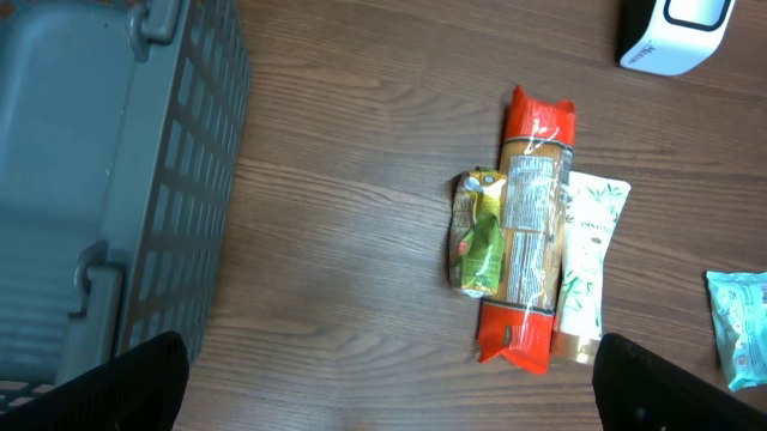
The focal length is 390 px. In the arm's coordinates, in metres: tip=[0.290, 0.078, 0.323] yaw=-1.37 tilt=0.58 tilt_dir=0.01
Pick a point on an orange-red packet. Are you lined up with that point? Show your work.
Orange-red packet: at (536, 155)
Going straight down, the gripper lands at: (346, 280)
Gap right in the picture ≈ 0.200 m
Gap up in the picture ≈ 0.137 m
Picture right, in the arm's axes = (cos(yaw), sin(yaw)) = (cos(-1.37), sin(-1.37)) = (0.199, -0.980)
Picture up, in the arm's axes = (-sin(yaw), cos(yaw)) = (0.980, 0.199)
Move = gap right × picture right + gap up × picture up = 0.200 × (0.199, -0.980) + 0.137 × (0.980, 0.199) = (0.174, -0.169) m
New position = tip + move = (0.290, 0.078) + (0.174, -0.169) = (0.464, -0.091) m
Distance to move = √(0.174² + (-0.169)²) = 0.243 m
Lined up (within 0.02 m)? 0.243 ≥ 0.02, so no
